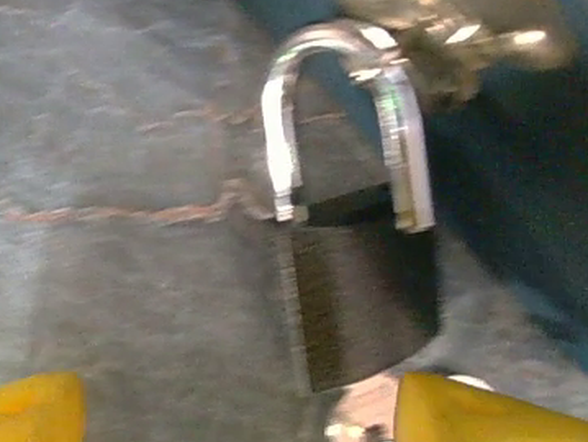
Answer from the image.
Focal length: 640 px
How far away from the viewer does point (462, 429) sit? approximately 77 mm
does point (457, 398) sit closer to the lens than point (465, 238) does
(Y/N) Y
Work out how far point (82, 328) is from the camera's viewpoint. approximately 114 mm
Give me the depth of point (264, 33). approximately 123 mm
Point (33, 406) vs point (27, 347): is the first one farther from the camera? (Y/N) N
